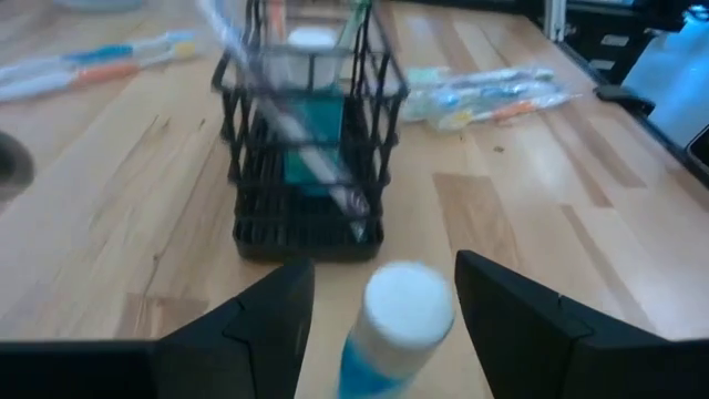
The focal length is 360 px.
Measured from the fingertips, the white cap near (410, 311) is 0.022 meters away.
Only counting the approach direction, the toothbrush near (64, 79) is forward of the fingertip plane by 0.222 meters.
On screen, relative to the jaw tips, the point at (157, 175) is higher.
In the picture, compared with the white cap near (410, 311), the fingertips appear higher.
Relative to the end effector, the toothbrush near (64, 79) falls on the left.
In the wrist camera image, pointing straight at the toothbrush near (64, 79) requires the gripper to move up.
